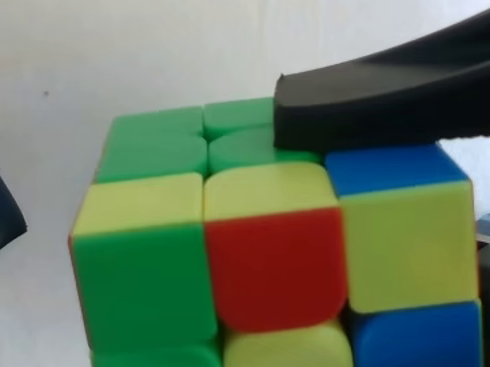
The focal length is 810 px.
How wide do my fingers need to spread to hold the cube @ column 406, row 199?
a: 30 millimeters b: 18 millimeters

b: 18 millimeters

